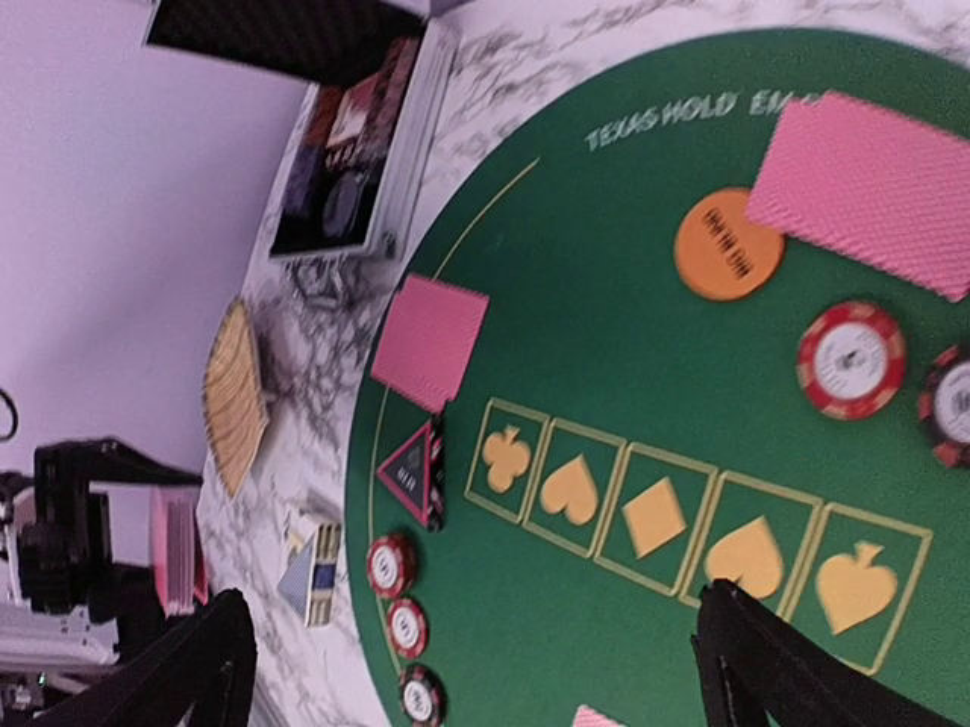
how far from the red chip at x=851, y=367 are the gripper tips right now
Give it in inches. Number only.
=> 6.0
